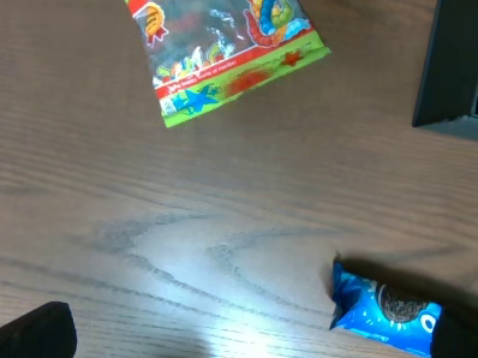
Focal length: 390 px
> Which one, the blue Oreo pack or the Haribo packet near (227, 30), is not the rightmost of the two?
the Haribo packet
> If the camera panned right, would the dark container near (452, 113)'s distance from the centre of the view grow?
no
> Suppose the image is mirrored so that its top and bottom trade places. Is the blue Oreo pack then on the right or left side?
right
> Suppose the image is a map with north at the top. Is the blue Oreo pack north of the Haribo packet near (227, 30)?
no
